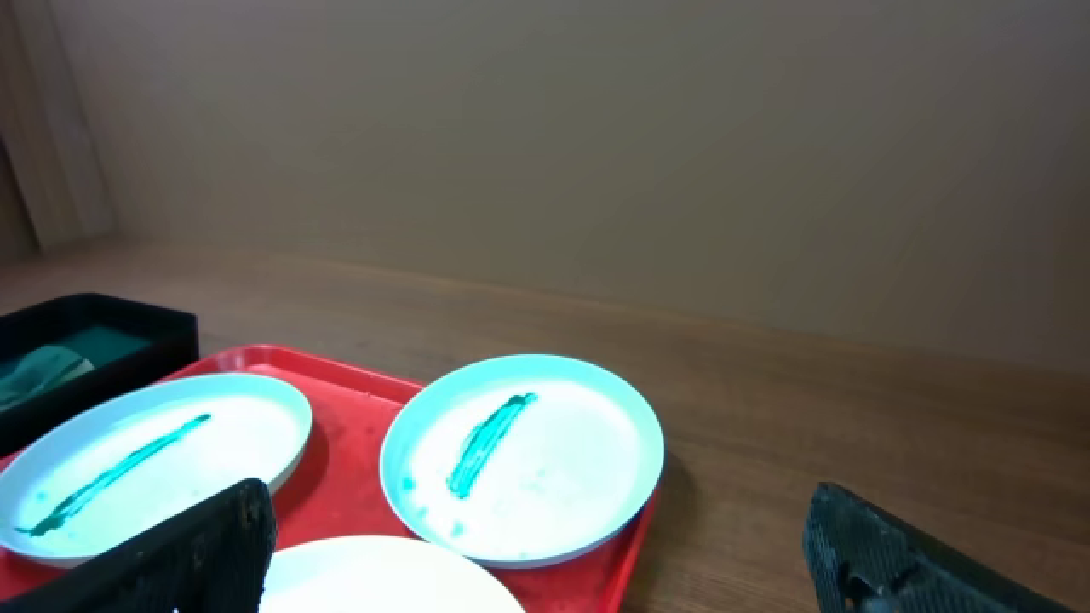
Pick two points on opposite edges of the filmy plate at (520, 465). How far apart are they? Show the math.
Real size ≈ 17.8 cm
Edges: (380, 461), (663, 461)
Apparent size = 663 − 380 = 283 px
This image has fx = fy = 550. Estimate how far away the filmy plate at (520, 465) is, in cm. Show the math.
Depth = focal length × real size / apparent size = 550 × 17.8 / 283 = 34.6 cm
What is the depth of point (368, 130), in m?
0.676
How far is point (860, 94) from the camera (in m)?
0.483
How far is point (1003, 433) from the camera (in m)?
0.419
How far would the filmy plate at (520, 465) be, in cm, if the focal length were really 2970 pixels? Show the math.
Depth = focal length × real size / apparent size = 2970 × 17.8 / 283 = 186.8 cm
